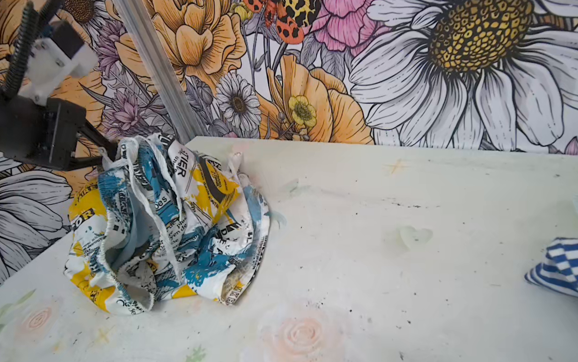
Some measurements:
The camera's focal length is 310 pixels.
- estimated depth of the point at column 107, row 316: 36.6 cm
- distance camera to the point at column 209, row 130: 81.4 cm
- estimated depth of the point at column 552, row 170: 35.4 cm
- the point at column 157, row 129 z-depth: 77.4 cm
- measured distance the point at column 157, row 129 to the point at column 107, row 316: 49.9 cm
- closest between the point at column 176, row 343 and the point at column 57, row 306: the point at column 176, row 343
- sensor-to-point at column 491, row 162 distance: 39.4 cm
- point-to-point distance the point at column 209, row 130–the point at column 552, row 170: 68.6 cm
